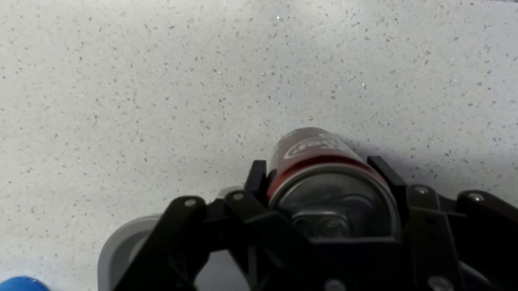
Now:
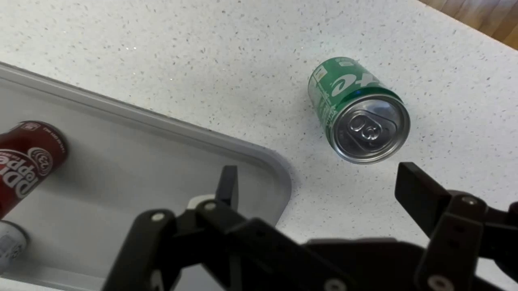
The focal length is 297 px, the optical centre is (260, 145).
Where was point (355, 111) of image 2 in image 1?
moved
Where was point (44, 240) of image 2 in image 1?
out of view
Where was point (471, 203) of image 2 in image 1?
on the gripper
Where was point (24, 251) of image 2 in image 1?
out of view
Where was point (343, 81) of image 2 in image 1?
moved
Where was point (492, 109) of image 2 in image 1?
out of view
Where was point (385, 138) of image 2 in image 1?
moved
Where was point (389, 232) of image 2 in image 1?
out of view
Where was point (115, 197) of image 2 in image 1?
out of view
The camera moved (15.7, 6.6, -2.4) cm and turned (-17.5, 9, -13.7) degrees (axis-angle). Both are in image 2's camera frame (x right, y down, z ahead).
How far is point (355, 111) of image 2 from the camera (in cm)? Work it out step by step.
Match in image 1: it moved, so can't triangulate
Depth ≈ 19.6 cm
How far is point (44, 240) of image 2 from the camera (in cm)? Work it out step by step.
Match in image 1: out of view, so can't triangulate
Depth ≈ 37.5 cm
